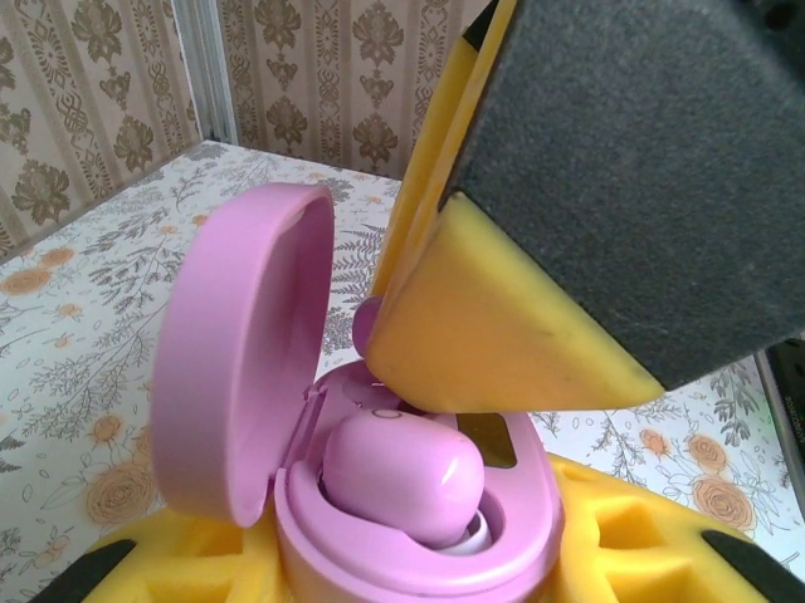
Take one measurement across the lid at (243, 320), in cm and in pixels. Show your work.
True size ≈ 3.9 cm
Opposite edges: (205, 516), (271, 184)
Size in the image = √((271 − 205)² + (516 − 184)²) = 338 px
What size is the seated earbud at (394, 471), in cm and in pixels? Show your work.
True size ≈ 2.0 cm
Opposite edges: (326, 449), (479, 500)
Size in the image = √((479 − 326)² + (500 − 449)²) = 161 px
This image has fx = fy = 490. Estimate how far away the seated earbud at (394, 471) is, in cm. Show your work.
Distance = focal length × true size / size in the image = 490 × 2.0 / 161 = 6.1 cm
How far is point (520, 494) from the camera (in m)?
0.065
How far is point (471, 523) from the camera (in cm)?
6.1
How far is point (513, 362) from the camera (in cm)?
6.2
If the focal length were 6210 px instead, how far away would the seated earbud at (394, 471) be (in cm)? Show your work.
Distance = focal length × true size / size in the image = 6210 × 2.0 / 161 = 77.1 cm
